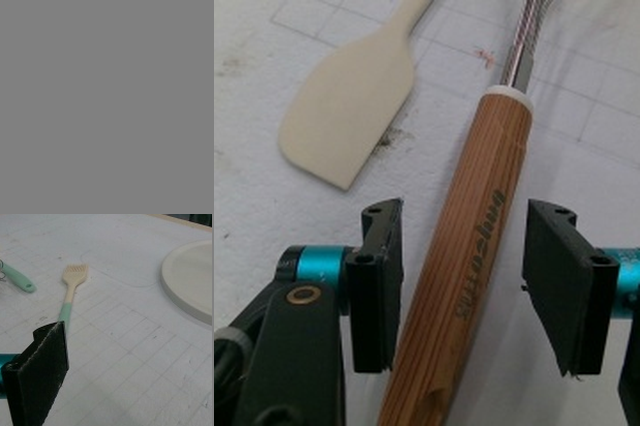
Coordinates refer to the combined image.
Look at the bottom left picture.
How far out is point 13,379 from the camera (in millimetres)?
62

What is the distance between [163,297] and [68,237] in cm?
24.7

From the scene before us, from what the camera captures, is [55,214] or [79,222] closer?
[79,222]

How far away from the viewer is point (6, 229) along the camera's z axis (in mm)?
487

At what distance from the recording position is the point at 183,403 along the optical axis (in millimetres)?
171

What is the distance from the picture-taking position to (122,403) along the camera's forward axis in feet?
0.581

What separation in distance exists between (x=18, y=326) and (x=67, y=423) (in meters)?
0.131

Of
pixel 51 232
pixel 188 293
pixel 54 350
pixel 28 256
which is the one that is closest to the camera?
pixel 54 350

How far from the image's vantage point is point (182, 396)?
175mm

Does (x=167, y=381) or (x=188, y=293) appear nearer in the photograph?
(x=167, y=381)

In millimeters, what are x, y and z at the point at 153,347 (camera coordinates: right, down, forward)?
(47, 27, 215)

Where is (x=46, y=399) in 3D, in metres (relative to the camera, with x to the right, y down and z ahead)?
(-0.021, 0.028, 0.079)

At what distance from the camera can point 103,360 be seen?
0.211 metres

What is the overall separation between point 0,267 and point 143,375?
28.3 centimetres

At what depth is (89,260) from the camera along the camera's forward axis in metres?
0.359

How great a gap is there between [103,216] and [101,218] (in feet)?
0.048

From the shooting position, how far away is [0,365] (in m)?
0.075
